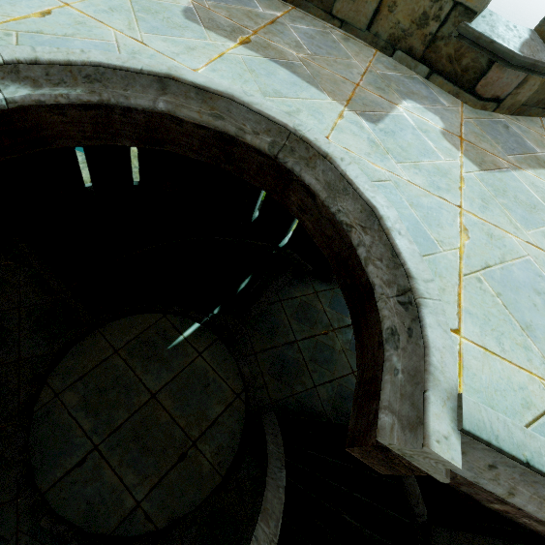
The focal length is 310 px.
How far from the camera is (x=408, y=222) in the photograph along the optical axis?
2.27 meters

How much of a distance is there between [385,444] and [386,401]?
0.66ft

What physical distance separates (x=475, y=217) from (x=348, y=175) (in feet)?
3.83

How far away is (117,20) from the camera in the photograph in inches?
101

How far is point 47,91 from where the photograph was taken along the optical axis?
6.78 feet

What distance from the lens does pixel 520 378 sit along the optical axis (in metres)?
1.81

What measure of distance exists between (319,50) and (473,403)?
146 inches

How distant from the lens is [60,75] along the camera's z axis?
2083mm

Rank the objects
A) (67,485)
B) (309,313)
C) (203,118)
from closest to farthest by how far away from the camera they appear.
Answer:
(203,118)
(67,485)
(309,313)

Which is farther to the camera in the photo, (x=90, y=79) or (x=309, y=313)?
(x=309, y=313)

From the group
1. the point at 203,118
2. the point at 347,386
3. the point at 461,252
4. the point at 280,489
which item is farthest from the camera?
the point at 347,386

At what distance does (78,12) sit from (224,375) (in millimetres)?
5226

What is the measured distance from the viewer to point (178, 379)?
214 inches

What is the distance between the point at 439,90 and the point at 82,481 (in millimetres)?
7069

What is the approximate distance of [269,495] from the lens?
346 centimetres

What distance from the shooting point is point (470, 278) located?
214cm

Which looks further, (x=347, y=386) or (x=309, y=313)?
(x=309, y=313)

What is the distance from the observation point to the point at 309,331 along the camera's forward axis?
6.68 meters

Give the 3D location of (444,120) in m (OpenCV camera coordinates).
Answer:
(1.89, -1.68, 3.41)

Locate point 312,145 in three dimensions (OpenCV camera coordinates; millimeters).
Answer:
(303, -979, 2360)

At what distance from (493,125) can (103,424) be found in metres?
6.76

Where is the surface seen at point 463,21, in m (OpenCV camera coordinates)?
(2.10, -2.77, 3.39)

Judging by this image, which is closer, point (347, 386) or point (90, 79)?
point (90, 79)
